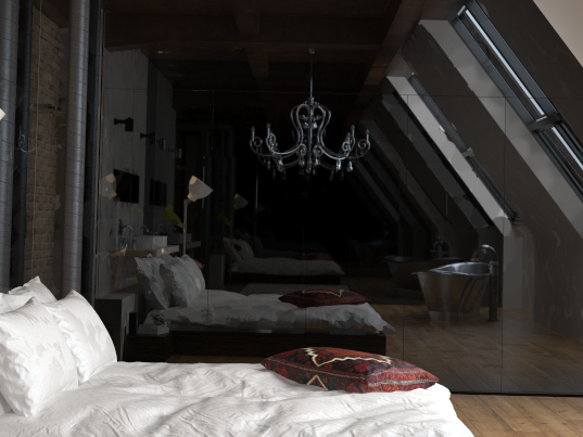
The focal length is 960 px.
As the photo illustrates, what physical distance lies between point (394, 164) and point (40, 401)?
11.7 ft

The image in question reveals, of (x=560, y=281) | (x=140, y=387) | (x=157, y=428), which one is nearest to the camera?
(x=157, y=428)

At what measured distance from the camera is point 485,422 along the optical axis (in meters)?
5.56

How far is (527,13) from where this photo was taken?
256 inches

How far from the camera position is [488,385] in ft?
21.3

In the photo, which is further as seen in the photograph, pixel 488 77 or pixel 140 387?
pixel 488 77

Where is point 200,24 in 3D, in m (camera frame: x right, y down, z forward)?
(-0.62, -1.33, 6.53)

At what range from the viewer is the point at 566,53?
21.4ft

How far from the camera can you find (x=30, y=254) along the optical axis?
5.60m

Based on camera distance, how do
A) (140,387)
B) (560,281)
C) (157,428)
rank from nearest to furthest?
1. (157,428)
2. (140,387)
3. (560,281)

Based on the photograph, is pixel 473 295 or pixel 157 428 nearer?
pixel 157 428

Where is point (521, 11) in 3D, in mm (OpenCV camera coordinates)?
(1567, -1412, 6511)

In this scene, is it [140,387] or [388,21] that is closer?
[140,387]

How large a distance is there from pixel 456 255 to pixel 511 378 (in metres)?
0.90

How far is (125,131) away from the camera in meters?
6.53

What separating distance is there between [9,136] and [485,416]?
3.15 metres

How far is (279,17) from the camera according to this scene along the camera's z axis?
652 cm

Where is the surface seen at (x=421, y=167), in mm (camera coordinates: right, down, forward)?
(882, -347, 6513)

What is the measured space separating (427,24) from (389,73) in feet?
1.39

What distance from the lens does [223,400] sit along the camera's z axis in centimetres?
384

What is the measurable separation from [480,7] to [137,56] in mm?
2365

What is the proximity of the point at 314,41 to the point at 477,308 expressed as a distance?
2116 mm

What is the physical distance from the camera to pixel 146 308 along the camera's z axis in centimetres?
653
